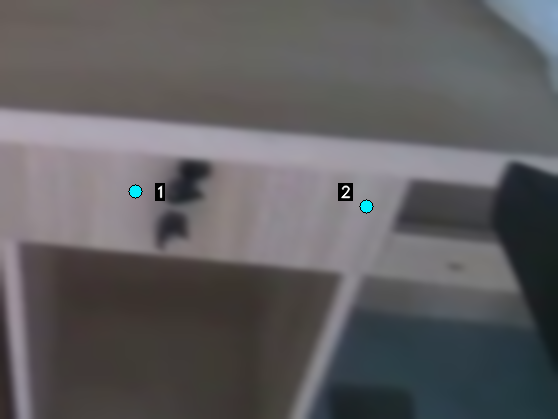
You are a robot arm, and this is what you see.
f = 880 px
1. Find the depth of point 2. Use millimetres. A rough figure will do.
It's roughly 634 millimeters from the lens.
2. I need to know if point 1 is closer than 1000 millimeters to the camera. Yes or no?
yes
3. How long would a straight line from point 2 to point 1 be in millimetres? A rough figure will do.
It's about 160 millimeters.
